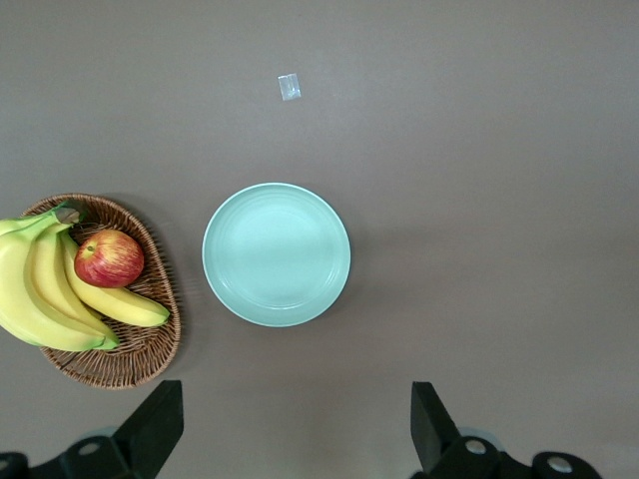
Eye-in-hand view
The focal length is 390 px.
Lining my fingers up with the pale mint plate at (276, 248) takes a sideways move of 2.1 in to the left.
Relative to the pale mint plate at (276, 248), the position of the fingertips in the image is lower.
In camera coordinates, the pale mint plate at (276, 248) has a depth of 21.1 in.
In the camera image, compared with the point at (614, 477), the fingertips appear higher.
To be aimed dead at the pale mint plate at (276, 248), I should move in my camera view up.
